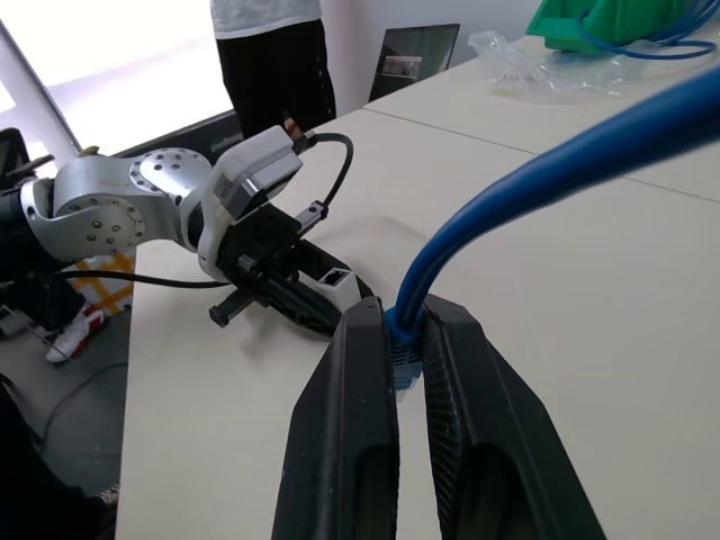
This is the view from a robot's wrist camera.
I'm trying to figure out how much farther back pixel (393, 71) is than pixel (415, 375). Any idea? Roughly is fine. Say it as you would aloud.
Answer: one hundred eight centimetres
Between pixel (393, 71) and the coupler at (334, 276), what's the distance? Roughly is fine. Say it as you would aloud.
Answer: one hundred six centimetres
At what distance from the camera does the coupler at (334, 276) appear? Roughly is fine. Say it as you would aloud.
Answer: twenty-seven centimetres
